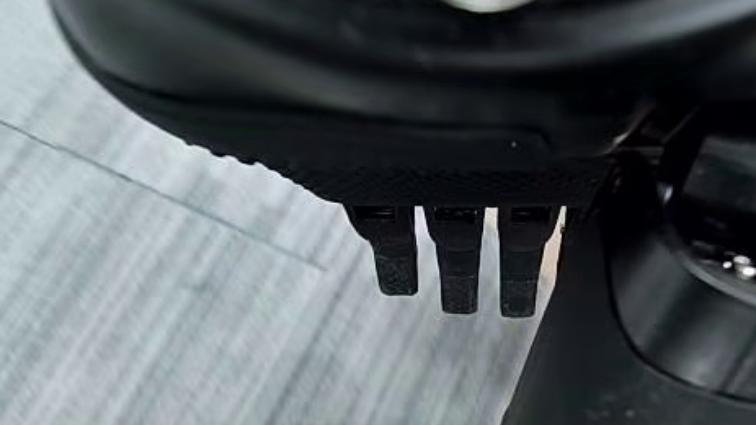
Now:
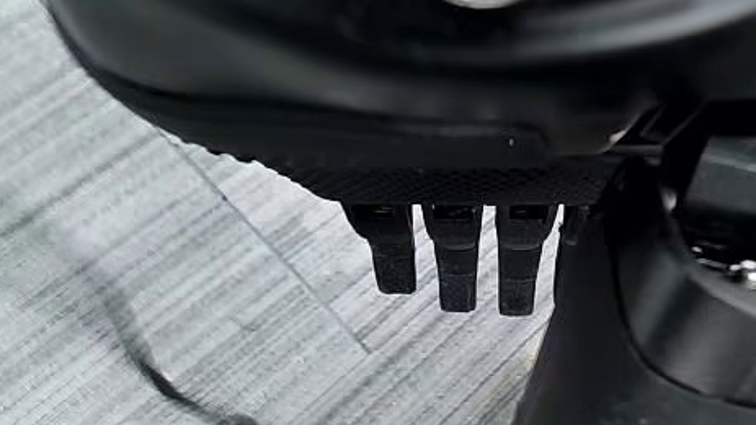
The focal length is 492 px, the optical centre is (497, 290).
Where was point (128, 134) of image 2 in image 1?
[5, 145]
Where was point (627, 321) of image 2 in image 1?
on the gripper
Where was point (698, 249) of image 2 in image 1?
on the gripper
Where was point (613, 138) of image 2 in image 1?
on the gripper
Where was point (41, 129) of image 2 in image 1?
out of view
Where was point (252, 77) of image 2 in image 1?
on the gripper
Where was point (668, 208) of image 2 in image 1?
on the gripper
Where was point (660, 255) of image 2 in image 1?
on the gripper
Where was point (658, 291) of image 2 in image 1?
on the gripper
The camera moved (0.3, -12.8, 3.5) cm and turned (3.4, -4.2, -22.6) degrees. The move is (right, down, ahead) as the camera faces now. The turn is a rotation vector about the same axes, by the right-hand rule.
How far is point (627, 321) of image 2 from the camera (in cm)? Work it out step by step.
Same point in image 1: it moves with the camera, so can't triangulate
Depth ≈ 5.4 cm
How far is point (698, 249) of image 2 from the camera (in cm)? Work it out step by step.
Same point in image 1: it moves with the camera, so can't triangulate
Depth ≈ 5.9 cm
